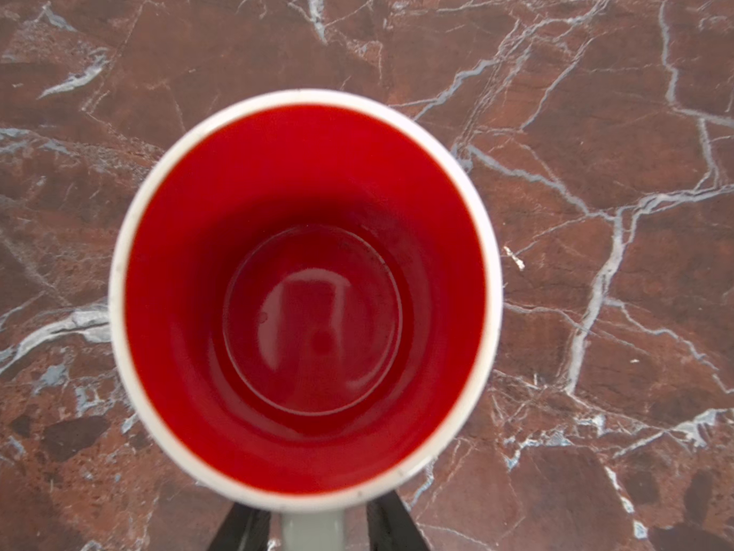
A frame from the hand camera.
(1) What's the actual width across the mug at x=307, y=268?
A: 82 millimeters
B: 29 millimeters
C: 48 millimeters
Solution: A
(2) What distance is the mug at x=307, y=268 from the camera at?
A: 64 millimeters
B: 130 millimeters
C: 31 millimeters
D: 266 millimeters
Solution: B
